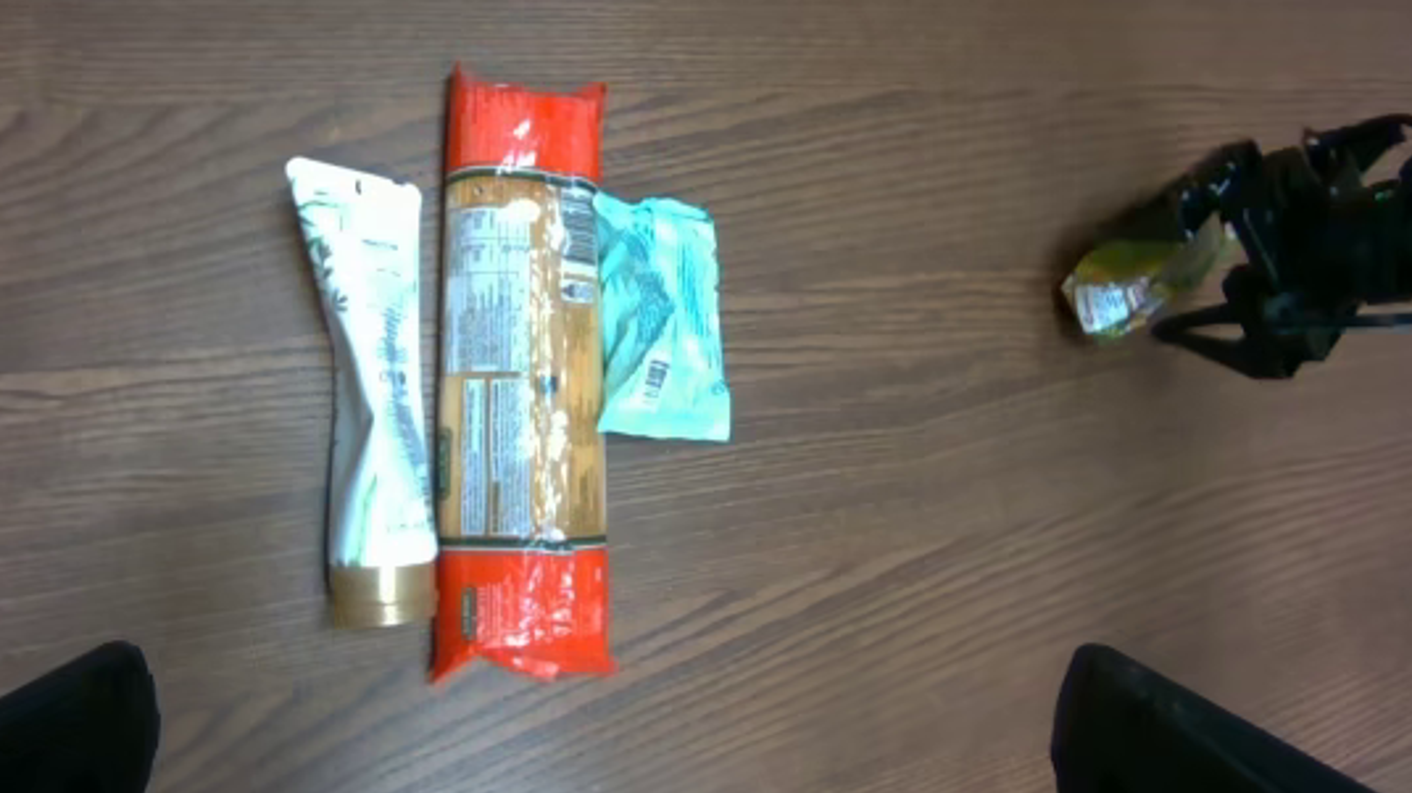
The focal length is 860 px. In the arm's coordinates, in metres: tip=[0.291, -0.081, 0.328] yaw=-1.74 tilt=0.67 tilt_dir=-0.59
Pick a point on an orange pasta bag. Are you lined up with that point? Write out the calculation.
Orange pasta bag: at (520, 443)
Going straight down, the gripper lands at: (375, 562)
Error right in the picture ≈ 0.065 m
Error up in the picture ≈ 0.055 m
Picture right, in the arm's axes = (cos(yaw), sin(yaw)) = (cos(-1.74), sin(-1.74)) = (-0.168, -0.986)
Picture up, in the arm's axes = (-sin(yaw), cos(yaw)) = (0.986, -0.168)
Move = error right * picture right + error up * picture up = 0.065 * (-0.168, -0.986) + 0.055 * (0.986, -0.168) = (0.043, -0.073) m
New position = tip + move = (0.291, -0.081) + (0.043, -0.073) = (0.334, -0.154) m
Length of the move = sqrt(0.043^2 + (-0.073)^2) = 0.085 m
Lined up (within 0.02 m)? 0.085 >= 0.02, so no
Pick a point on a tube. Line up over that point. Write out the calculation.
Tube: at (356, 206)
Going straight down, the gripper lands at: (375, 562)
Error right in the picture ≈ -0.015 m
Error up in the picture ≈ 0.162 m
Picture right, in the arm's axes = (cos(yaw), sin(yaw)) = (cos(-1.74), sin(-1.74)) = (-0.168, -0.986)
Picture up, in the arm's axes = (-sin(yaw), cos(yaw)) = (0.986, -0.168)
Move = error right * picture right + error up * picture up = -0.015 * (-0.168, -0.986) + 0.162 * (0.986, -0.168) = (0.162, -0.012) m
New position = tip + move = (0.291, -0.081) + (0.162, -0.012) = (0.453, -0.093) m
Length of the move = sqrt(0.162^2 + (-0.012)^2) = 0.162 m
Already lined up (within 0.02 m)? 0.162 >= 0.02, so no
